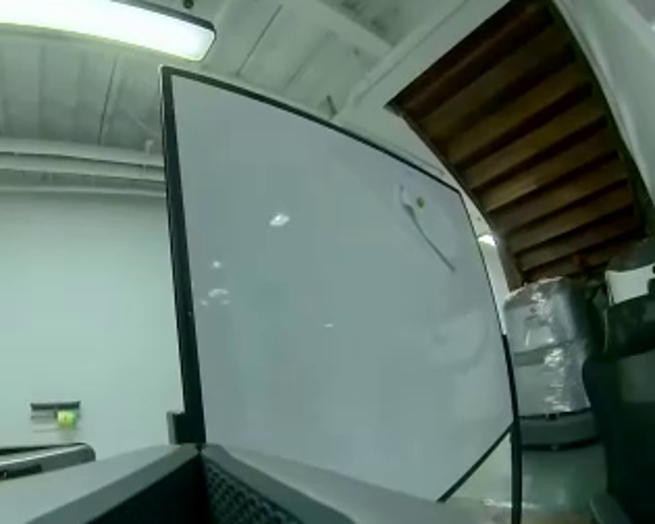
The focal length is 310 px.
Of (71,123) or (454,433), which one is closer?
(454,433)

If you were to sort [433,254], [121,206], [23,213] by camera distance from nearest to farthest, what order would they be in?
[433,254] < [23,213] < [121,206]

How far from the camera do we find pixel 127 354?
1640 mm

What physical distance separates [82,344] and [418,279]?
1.857 metres

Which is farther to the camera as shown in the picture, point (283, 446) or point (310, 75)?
point (310, 75)

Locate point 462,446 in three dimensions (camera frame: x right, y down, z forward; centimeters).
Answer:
(36.1, 43.1, 73.7)

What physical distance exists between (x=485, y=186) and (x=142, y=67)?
2479 millimetres

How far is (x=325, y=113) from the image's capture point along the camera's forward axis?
2.067 m

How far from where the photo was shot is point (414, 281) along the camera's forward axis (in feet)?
2.533

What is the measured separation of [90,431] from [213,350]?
1.781 m

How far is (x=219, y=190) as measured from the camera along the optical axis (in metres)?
0.450

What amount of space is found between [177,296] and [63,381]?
5.758ft

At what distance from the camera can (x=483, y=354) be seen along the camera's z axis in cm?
96.7

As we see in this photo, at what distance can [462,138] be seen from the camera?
2.283m

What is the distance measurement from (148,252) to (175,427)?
2.025 meters

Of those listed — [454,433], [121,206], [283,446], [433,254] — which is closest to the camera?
[283,446]

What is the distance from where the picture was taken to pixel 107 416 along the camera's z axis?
1418 millimetres

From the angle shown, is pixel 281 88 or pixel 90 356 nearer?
pixel 90 356

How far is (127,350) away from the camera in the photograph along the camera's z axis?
164.9 cm

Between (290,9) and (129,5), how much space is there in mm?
873

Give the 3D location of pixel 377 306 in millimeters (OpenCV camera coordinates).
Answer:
(97, 84, 629)

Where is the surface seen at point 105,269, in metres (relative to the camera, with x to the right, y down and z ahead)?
(-1.443, 0.023, 1.716)

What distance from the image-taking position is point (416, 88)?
2.042 m
